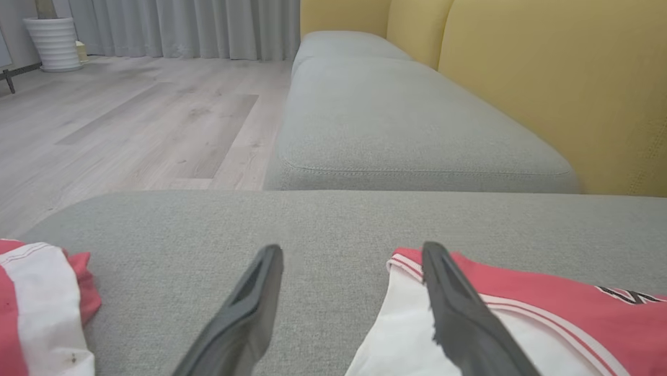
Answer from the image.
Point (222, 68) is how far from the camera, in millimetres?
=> ~3122 millimetres
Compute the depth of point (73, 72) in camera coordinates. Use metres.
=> ~2.804 metres
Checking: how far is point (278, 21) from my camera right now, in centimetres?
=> ~350.0 centimetres
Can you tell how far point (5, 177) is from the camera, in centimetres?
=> ~123.8 centimetres
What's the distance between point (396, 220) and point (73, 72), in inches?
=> ~130.5 inches
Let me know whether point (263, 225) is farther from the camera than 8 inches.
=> Yes
